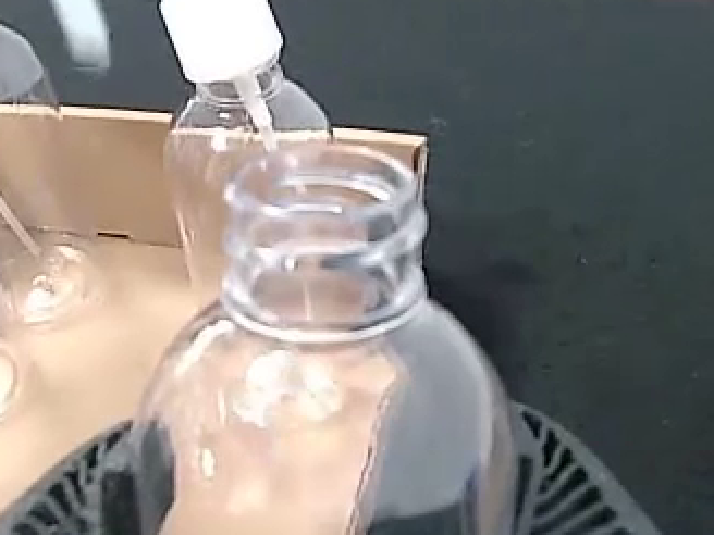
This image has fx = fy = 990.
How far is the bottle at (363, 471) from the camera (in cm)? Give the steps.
Physical size ~ 4.3 cm
Endpoints: (136, 471), (514, 471)
Apparent size = 514 - 136 = 378 px
Depth = focal length * physical size / apparent size = 990 * 4.3 / 378 = 11.3 cm
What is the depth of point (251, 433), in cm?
10.7
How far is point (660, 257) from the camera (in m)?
0.312
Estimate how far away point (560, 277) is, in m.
0.309
